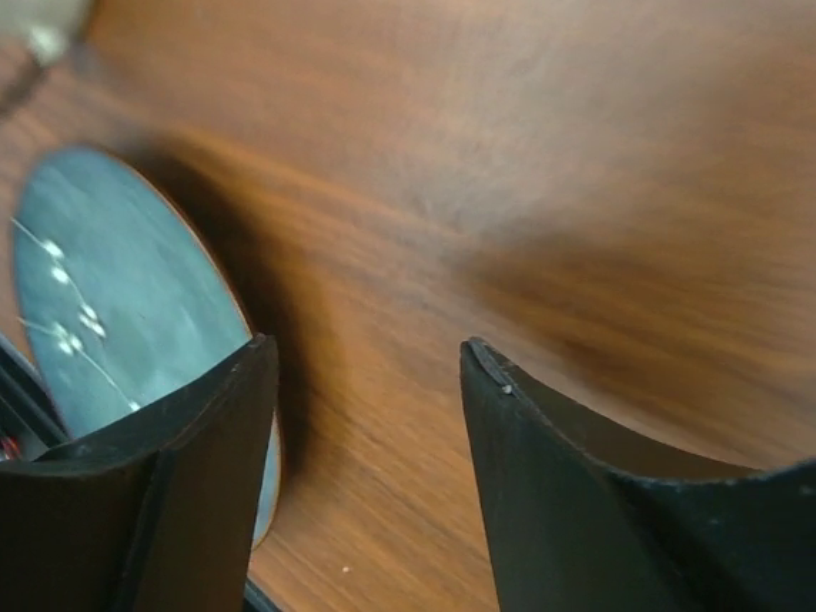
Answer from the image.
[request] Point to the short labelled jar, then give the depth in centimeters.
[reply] not in this picture
[request] Point to a teal plate.
[reply] (x=103, y=300)
